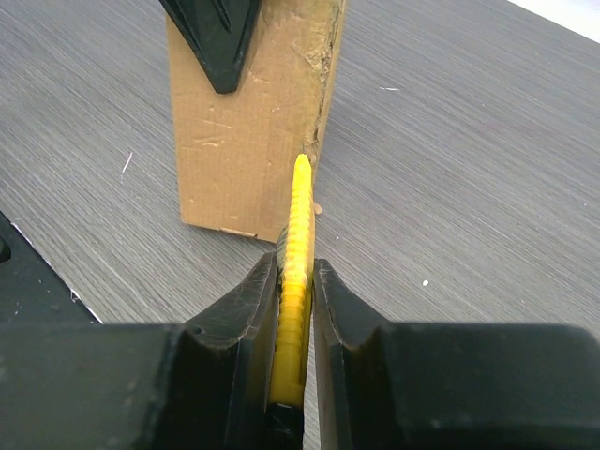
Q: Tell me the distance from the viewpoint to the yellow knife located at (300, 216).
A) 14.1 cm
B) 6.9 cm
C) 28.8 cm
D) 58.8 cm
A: A) 14.1 cm
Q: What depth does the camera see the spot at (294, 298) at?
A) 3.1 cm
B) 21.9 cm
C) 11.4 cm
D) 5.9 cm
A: C) 11.4 cm
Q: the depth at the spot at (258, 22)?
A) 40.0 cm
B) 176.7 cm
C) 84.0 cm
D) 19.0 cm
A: D) 19.0 cm
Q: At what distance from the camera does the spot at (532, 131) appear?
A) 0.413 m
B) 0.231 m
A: A) 0.413 m
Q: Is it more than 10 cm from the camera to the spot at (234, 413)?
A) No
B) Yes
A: A) No
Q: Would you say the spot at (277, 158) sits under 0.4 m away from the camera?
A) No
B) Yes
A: B) Yes
